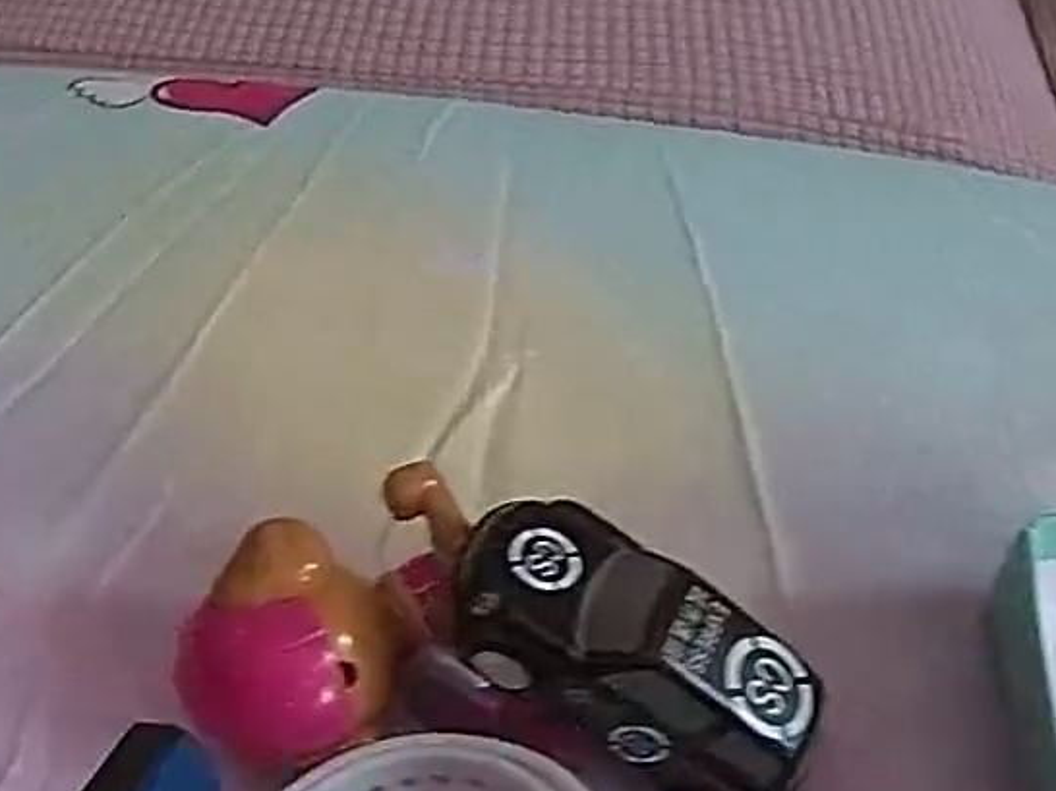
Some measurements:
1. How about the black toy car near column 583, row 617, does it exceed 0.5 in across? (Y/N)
Y
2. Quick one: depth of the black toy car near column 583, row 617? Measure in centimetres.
That's 19.1 cm.
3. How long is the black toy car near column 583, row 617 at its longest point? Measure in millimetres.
Around 69 mm long.
